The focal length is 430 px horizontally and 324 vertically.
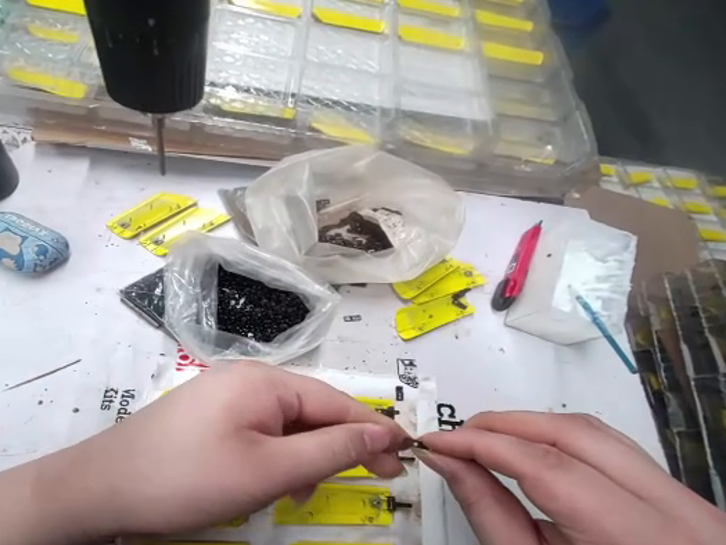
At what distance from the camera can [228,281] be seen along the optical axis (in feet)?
1.05

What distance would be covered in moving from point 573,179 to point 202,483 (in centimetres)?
47.6

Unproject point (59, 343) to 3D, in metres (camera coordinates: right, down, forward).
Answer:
(-0.201, 0.059, 0.248)

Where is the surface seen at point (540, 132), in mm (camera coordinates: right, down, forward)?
(166, -178, 535)

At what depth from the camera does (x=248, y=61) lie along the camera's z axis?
1.349 ft

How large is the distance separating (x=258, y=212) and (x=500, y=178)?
0.27 m

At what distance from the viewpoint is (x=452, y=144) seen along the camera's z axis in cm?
45.3

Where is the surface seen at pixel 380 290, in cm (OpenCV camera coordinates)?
(1.2, 2.1, 37.5)

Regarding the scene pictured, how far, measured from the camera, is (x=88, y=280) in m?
0.28

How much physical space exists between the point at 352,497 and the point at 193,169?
0.36 m

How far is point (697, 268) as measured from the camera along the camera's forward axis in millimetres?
532

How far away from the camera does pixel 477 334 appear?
15.06 inches

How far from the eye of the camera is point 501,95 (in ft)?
1.80

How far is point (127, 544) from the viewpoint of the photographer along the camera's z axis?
0.19m

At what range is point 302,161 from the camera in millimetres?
343

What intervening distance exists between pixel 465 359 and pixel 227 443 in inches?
9.94

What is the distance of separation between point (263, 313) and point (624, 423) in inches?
11.83
